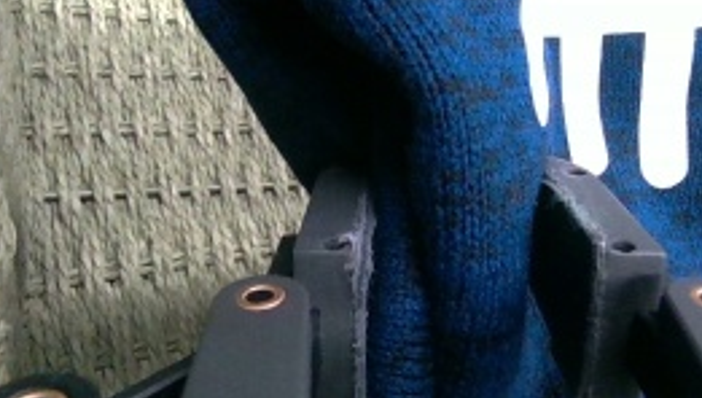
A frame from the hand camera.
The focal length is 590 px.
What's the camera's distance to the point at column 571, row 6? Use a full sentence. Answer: The camera is separated from the point at column 571, row 6 by 14.7 cm.
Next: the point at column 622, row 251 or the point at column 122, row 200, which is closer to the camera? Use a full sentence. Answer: When the point at column 622, row 251 and the point at column 122, row 200 are compared by distance to the camera, the closer is the point at column 622, row 251.
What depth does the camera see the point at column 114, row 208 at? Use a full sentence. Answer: The point at column 114, row 208 lies at roughly 20.9 cm from the camera.
